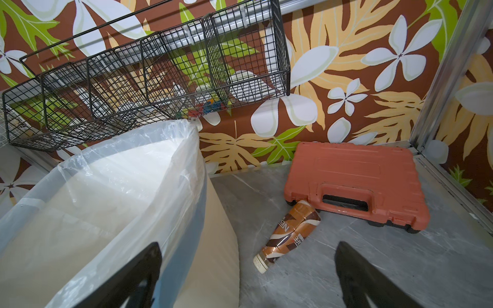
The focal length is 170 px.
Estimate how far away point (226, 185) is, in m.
0.559
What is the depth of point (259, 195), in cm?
49.8
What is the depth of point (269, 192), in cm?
49.7
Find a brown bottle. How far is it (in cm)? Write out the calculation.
Pixel: (300, 221)
Opposite edges: (257, 268), (313, 207)
Apparent size = √((313 − 257)² + (268 − 207)²) = 83 px
True size ≈ 16.4 cm
Depth = focal length × true size / apparent size = 170 × 16.4 / 83 = 33.6 cm
